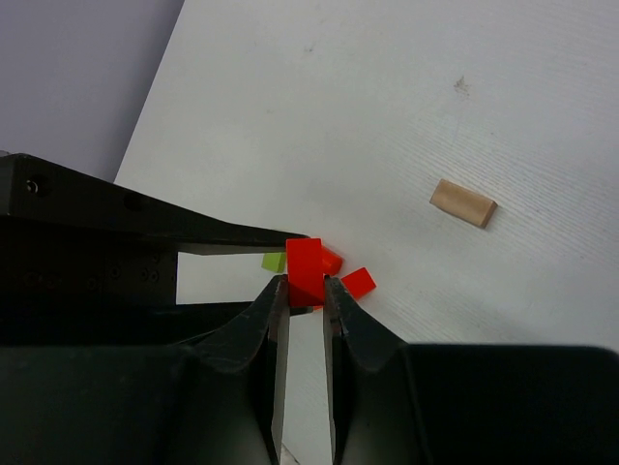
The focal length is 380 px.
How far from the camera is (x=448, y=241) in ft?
1.18

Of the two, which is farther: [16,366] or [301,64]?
[301,64]

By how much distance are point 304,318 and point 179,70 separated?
1.432ft

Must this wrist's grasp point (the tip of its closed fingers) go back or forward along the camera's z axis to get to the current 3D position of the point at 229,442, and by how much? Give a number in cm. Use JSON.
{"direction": "back", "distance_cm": 9.2}

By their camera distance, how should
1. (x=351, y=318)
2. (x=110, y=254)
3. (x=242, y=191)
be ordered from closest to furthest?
(x=351, y=318) < (x=110, y=254) < (x=242, y=191)

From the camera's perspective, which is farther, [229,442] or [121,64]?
[121,64]

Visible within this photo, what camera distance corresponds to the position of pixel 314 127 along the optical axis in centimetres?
45.1

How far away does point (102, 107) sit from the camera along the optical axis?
0.65 metres

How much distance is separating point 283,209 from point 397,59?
209 mm

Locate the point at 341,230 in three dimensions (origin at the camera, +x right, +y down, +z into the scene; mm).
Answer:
(40, -1, 423)

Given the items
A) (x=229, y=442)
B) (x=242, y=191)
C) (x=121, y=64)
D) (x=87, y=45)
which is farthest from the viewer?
(x=121, y=64)

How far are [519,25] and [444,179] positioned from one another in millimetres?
151

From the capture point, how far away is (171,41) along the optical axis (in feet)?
2.03

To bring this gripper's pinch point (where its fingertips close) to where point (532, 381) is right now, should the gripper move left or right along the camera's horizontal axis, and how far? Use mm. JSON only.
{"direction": "right", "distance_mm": 19}

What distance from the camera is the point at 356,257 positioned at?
41.2cm

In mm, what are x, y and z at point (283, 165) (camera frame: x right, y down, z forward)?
(-27, -81, 473)

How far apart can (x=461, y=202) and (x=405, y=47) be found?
17.9 cm

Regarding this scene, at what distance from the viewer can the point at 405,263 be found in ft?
1.25

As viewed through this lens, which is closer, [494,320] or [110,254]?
[110,254]

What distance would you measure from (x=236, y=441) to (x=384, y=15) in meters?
0.45

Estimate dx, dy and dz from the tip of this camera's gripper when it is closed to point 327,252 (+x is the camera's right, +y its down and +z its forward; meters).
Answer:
(0.023, 0.003, 0.268)

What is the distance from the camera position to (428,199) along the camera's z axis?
14.64 inches

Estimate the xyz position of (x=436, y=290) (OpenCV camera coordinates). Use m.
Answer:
(0.125, 0.056, 0.363)

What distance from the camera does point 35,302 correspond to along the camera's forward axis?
13.3 centimetres

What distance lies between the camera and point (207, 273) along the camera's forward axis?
53.9 cm

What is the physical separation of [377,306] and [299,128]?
229 mm

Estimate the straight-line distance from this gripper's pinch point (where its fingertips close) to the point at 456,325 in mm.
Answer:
254
